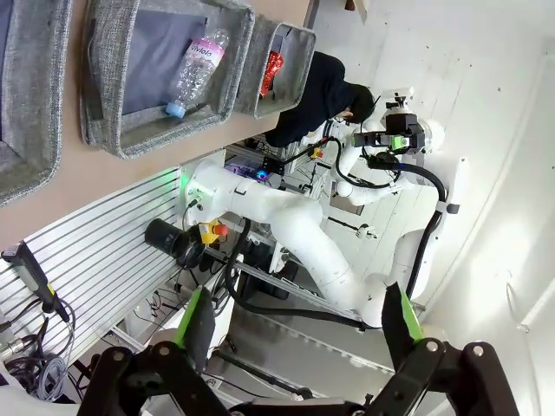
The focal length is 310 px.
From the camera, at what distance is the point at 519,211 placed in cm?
232.0

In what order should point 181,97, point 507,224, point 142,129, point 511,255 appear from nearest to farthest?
1. point 142,129
2. point 181,97
3. point 511,255
4. point 507,224

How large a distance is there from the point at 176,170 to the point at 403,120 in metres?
0.596

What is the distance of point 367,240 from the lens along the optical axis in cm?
388.1

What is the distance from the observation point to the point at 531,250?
1934 mm

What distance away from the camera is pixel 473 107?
2.828 m

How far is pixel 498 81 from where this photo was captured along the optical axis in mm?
2602

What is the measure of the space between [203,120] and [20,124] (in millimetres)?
308

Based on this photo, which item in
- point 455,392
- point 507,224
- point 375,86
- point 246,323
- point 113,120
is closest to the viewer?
point 455,392

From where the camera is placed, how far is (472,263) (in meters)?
3.048

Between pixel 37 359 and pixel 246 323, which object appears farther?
pixel 246 323

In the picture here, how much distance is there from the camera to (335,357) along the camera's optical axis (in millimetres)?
3352

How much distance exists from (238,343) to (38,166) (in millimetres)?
3569

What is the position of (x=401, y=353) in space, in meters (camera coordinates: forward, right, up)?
(0.104, 0.046, -0.053)

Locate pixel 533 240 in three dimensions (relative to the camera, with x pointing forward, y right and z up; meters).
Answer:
(1.930, 2.030, -0.219)

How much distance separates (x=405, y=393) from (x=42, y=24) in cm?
38.9

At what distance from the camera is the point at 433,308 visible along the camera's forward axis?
3.691 meters

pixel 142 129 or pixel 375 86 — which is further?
pixel 375 86

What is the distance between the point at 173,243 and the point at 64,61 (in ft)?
2.117

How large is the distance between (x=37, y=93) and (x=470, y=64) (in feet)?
12.035

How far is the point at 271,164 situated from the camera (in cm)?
209.3

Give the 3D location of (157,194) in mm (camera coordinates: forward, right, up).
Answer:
(793, -327, 49)
